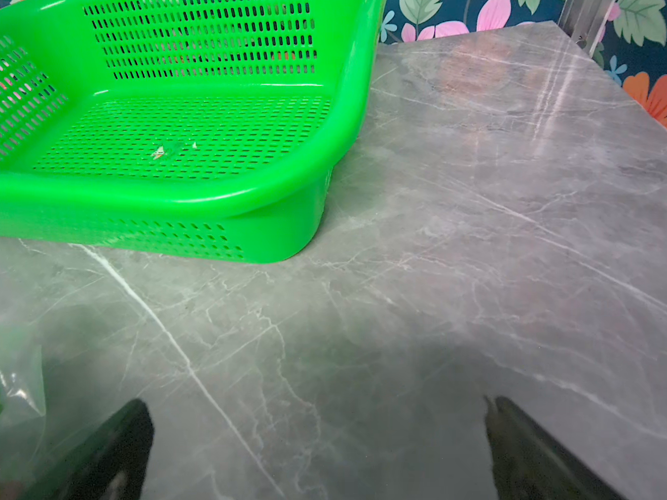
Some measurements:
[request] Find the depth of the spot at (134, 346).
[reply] Around 8 in.
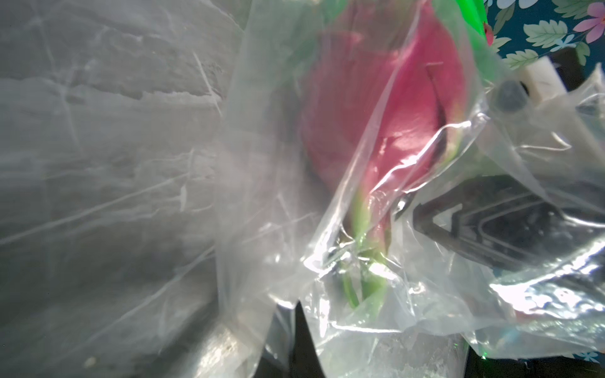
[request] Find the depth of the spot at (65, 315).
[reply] Around 3 in.
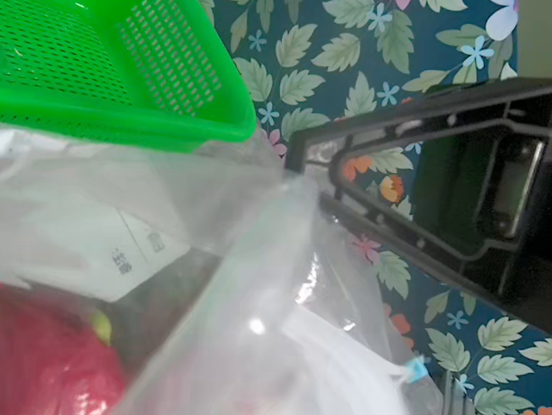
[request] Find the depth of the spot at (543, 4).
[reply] Around 7 in.
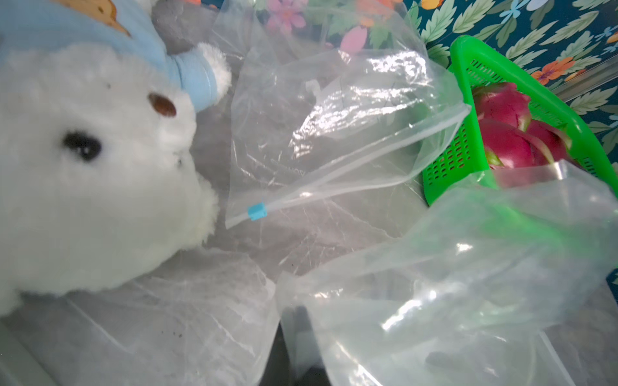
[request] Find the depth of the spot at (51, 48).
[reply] Around 4 in.
